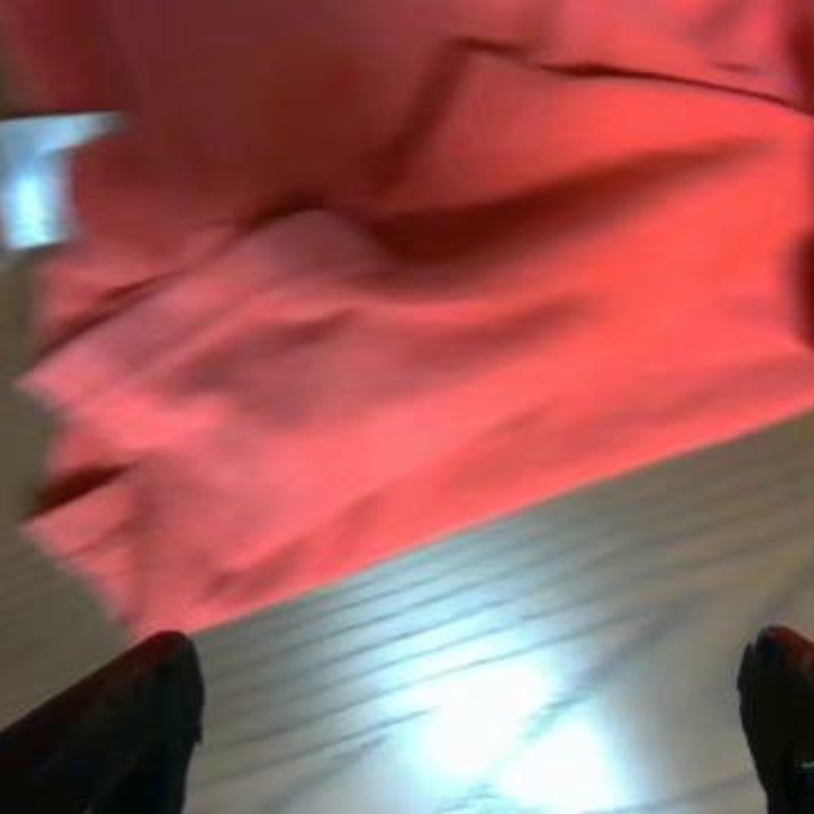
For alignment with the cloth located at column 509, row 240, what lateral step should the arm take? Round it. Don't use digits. right: one centimetre
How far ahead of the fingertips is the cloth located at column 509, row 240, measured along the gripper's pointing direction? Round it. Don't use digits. thirteen centimetres
